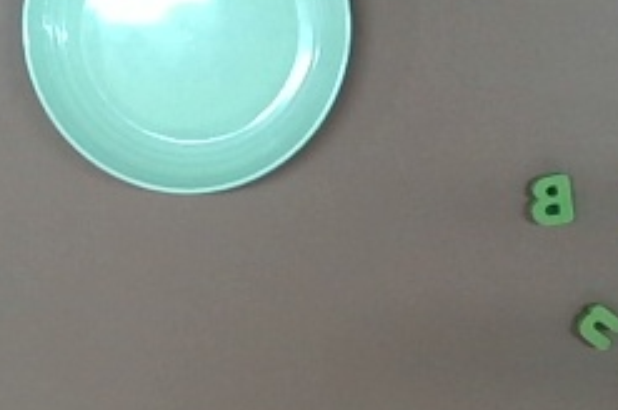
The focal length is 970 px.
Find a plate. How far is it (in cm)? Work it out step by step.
Pixel: (186, 13)
Endpoints: (23, 26), (349, 26)
Size in the image = 349 − 23 = 326 px
Physical size ≈ 19.8 cm
Distance = focal length × physical size ÷ size in the image = 970 × 19.8 ÷ 326 = 58.9 cm
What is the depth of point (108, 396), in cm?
65.1
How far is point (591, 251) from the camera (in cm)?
62.0
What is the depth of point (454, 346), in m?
0.634
